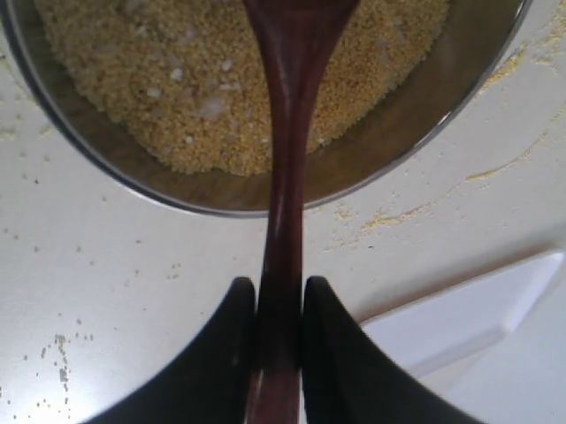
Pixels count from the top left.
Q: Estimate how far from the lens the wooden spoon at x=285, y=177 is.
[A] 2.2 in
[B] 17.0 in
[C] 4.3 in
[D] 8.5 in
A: [C] 4.3 in
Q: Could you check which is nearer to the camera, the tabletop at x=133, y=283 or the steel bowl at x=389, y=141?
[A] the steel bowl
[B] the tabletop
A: [A] the steel bowl
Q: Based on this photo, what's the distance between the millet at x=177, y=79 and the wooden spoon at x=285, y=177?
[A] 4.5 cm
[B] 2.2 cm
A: [A] 4.5 cm
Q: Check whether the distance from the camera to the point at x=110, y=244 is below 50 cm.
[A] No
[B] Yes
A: [B] Yes
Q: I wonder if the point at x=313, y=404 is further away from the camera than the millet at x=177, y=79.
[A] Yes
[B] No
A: [B] No
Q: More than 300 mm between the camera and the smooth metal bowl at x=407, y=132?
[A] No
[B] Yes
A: [A] No
